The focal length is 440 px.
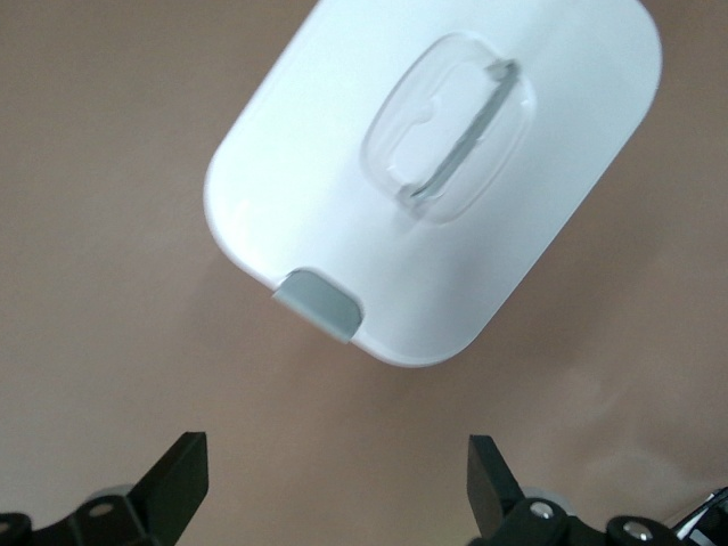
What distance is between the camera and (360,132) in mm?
305

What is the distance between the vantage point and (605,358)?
546 millimetres

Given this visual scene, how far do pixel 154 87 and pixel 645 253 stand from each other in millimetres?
568

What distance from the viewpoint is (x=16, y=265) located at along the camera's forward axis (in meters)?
0.42

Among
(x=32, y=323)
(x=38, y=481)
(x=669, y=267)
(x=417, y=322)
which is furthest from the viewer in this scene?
(x=669, y=267)

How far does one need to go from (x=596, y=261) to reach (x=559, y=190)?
0.23 meters

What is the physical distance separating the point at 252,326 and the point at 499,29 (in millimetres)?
353

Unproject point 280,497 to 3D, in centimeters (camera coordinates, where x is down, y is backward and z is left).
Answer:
(26.4, -51.5, 9.8)

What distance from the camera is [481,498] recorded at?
0.13 meters

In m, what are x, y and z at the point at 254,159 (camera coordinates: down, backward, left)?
(-0.077, -0.298, 0.073)

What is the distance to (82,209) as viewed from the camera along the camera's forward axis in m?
0.42

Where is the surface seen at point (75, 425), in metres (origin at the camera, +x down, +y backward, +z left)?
(0.161, -0.462, 0.304)

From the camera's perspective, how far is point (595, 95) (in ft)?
1.07

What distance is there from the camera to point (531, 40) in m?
0.31

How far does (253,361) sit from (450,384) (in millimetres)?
229

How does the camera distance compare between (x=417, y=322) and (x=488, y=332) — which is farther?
(x=488, y=332)

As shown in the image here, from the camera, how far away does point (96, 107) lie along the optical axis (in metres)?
0.41

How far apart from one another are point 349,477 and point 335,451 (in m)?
0.04

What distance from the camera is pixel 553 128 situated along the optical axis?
0.33 metres

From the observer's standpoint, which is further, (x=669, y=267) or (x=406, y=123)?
(x=669, y=267)

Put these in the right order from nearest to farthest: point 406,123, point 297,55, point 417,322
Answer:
point 297,55 → point 406,123 → point 417,322

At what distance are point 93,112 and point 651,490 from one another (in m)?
0.81

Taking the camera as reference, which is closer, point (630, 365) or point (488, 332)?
point (488, 332)
